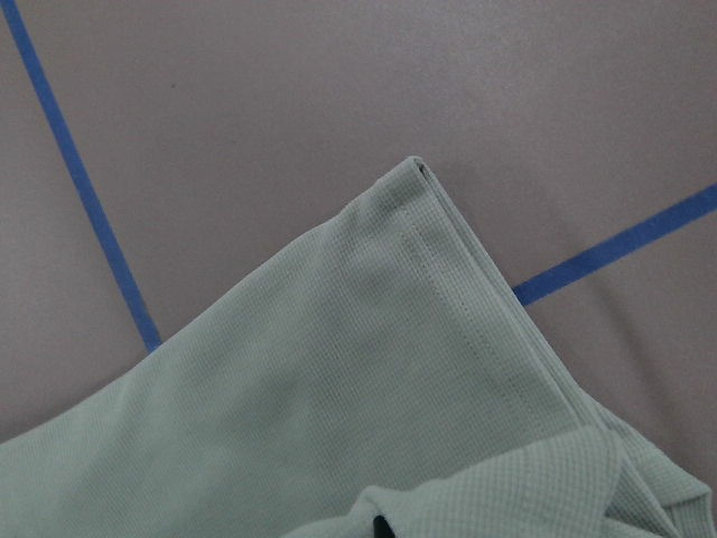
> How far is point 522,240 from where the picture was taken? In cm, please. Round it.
23cm
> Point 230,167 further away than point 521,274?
Yes
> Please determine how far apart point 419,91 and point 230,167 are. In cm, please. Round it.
10cm
